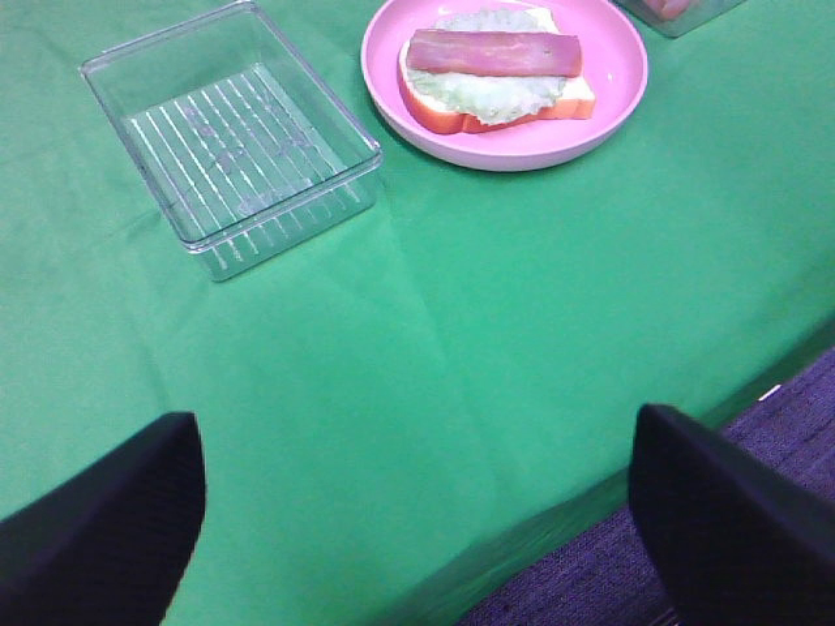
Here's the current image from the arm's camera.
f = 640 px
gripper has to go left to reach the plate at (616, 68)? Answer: No
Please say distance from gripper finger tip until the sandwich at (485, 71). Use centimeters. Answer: It measures 39.8cm.
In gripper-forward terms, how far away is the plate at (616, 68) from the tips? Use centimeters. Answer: Something like 41.6cm.
